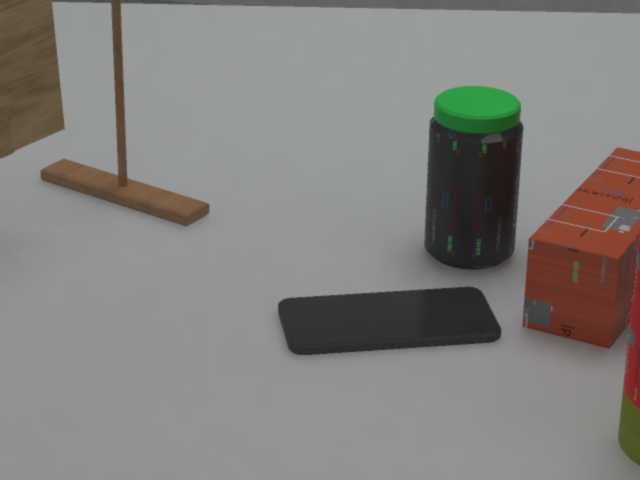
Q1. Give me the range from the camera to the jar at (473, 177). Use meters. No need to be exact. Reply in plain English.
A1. 1.3 metres or so.

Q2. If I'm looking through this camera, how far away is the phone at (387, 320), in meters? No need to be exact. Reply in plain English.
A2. The camera is 1.3 metres from the phone at (387, 320).

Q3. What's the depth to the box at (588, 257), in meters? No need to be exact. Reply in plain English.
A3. It's roughly 1.2 metres from the lens.

